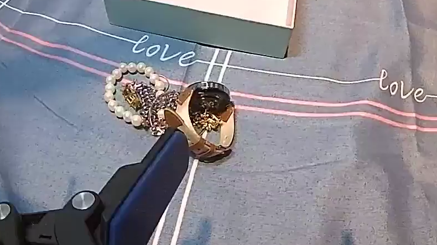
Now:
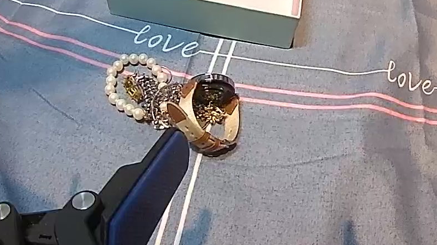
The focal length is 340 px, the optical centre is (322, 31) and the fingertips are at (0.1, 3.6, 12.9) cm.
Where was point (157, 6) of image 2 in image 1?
[155, 17]
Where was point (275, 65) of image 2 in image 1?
[270, 74]
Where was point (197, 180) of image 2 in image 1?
[193, 184]
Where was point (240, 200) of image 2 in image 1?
[235, 204]
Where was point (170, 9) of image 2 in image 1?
[167, 19]
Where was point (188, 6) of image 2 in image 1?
[185, 16]
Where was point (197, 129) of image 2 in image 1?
[193, 135]
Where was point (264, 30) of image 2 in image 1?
[258, 40]
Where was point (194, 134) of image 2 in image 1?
[190, 139]
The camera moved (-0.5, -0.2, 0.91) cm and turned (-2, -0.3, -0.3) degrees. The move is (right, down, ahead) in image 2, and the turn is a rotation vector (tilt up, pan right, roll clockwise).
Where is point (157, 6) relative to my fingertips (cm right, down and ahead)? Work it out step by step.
In image 1: (155, 17)
Lens distortion: too large to triangulate
Estimated depth: about 30.1 cm
Right of the camera: about -16.0 cm
Down from the camera: about -2.3 cm
Offset = (right, down, depth) - fingertips = (-16.0, -2.3, 30.1) - (0.1, 3.6, 12.9) = (-16.1, -5.9, 17.2) cm
Would the fingertips close on that exact spot? no
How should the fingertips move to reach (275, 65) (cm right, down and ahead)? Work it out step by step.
In image 1: (270, 74)
Lens distortion: small
Corrected for the turn = (270, 74) rotated by (2, 0.3, 0.3) degrees = (272, 62)
Shift in x = 272 - 275 = -3 px, too small to triangulate
Estimated depth: about 32.8 cm
Right of the camera = (x - centre x) * depth / focal length = (275 - 322) * 32.8 / 340 = -4.5 cm
Down from the camera = (y - centre y) * depth / focal length = (65 - 31) * 32.8 / 340 = 3.3 cm
Offset = (right, down, depth) - fingertips = (-4.5, 3.3, 32.8) - (0.1, 3.6, 12.9) = (-4.6, -0.3, 19.9) cm
Would the fingertips close on that exact spot? no
